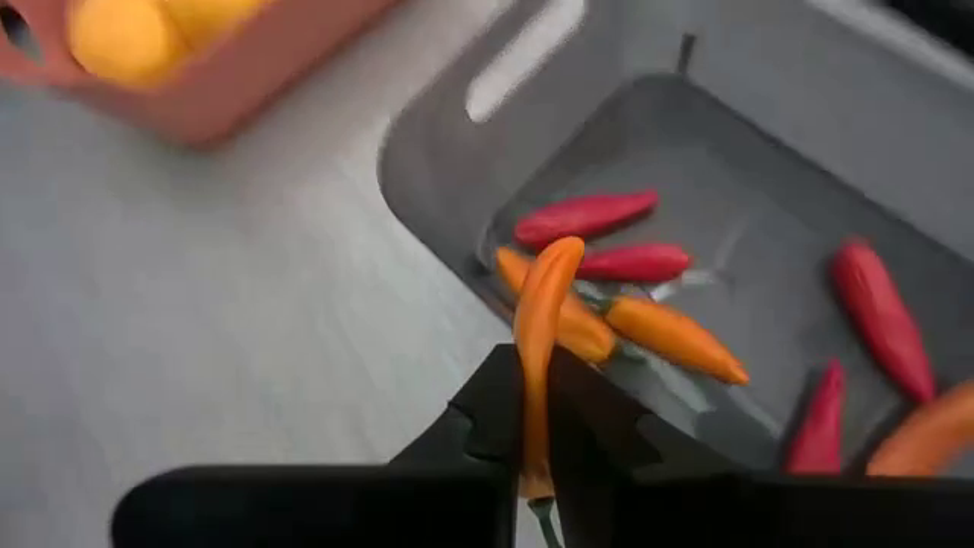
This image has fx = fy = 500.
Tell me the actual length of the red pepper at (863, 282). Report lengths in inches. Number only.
2.3
